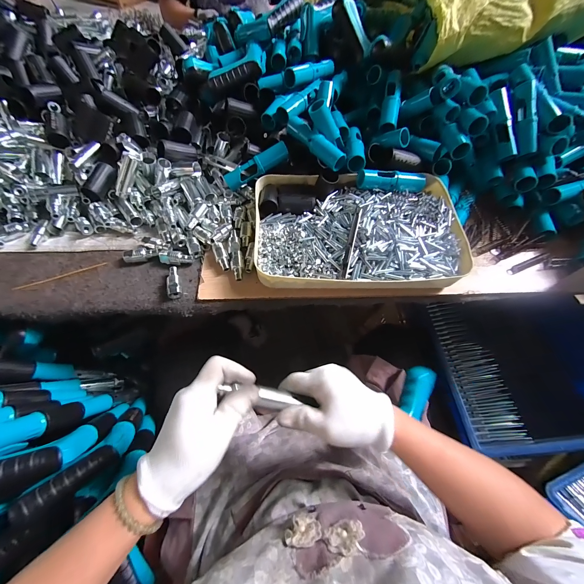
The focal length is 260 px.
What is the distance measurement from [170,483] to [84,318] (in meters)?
0.303

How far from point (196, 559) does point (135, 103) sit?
770 millimetres

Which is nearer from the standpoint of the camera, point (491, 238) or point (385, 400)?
point (385, 400)

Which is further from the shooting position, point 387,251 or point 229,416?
point 387,251

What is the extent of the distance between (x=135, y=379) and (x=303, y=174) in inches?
21.30

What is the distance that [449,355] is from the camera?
608 mm

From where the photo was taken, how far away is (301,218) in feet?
1.414

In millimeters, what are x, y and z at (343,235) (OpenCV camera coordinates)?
(79, -88, 399)

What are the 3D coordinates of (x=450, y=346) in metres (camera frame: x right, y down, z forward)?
(0.382, 0.132, 0.617)

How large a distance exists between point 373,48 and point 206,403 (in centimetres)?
61.7

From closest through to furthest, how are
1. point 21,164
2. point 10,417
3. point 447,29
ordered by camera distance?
point 10,417, point 447,29, point 21,164

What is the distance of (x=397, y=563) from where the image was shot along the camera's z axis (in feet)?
0.619

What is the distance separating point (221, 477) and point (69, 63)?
2.839ft

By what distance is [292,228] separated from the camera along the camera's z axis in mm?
419

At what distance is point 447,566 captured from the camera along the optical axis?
0.195m

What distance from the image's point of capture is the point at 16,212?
1.466 feet

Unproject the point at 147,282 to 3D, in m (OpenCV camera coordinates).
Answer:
(-0.229, -0.015, 0.407)

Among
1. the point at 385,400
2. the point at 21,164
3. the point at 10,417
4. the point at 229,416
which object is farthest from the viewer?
the point at 21,164

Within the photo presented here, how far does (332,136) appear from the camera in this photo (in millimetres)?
436

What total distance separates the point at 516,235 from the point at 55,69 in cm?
94.2

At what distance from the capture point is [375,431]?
256 mm

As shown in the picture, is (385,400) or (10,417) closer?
(385,400)

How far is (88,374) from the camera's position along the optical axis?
532 mm
